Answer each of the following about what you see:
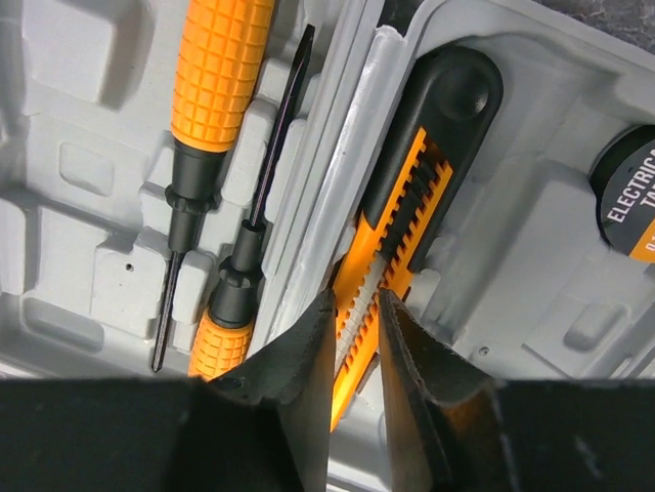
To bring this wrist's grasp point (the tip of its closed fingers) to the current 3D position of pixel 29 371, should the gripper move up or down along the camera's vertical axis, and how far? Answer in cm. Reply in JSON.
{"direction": "down", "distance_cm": 3.7}

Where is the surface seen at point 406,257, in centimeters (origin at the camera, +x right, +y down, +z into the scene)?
(2.6, 0.4, 14.3)

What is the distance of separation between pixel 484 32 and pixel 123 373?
200mm

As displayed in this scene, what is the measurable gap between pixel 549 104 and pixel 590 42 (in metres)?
0.022

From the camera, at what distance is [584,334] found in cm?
15.7

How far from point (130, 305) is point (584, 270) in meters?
0.168

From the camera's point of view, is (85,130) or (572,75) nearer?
(572,75)

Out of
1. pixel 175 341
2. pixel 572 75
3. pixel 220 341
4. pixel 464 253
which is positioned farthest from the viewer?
pixel 175 341

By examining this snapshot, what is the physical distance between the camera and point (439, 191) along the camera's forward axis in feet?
0.430

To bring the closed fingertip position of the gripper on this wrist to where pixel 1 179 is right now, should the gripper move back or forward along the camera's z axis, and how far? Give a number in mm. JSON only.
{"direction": "forward", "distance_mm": 26}

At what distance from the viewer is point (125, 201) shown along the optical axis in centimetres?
16.9

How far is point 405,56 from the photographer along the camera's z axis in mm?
115

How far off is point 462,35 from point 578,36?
0.095 feet

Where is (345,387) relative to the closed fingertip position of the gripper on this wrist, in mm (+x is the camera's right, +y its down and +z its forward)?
(-3, 38, 23)

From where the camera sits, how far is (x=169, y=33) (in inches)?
5.62

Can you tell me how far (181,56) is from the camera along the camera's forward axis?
0.128 m

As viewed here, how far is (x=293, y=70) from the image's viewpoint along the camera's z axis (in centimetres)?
13.0

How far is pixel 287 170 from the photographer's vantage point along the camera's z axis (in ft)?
0.461

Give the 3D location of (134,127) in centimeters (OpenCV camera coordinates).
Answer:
(-6.6, -4.1, 15.7)

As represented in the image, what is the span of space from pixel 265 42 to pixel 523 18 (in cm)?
7.1

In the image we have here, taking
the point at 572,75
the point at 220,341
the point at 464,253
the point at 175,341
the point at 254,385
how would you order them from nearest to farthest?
the point at 254,385
the point at 572,75
the point at 464,253
the point at 220,341
the point at 175,341

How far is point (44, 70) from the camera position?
0.140 meters

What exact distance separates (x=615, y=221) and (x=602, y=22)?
0.058 meters

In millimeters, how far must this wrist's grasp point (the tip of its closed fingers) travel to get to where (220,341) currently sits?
58

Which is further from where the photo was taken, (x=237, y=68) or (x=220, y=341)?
(x=220, y=341)

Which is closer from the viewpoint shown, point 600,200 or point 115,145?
point 600,200

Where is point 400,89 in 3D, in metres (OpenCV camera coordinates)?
(0.020, -0.043, 0.121)
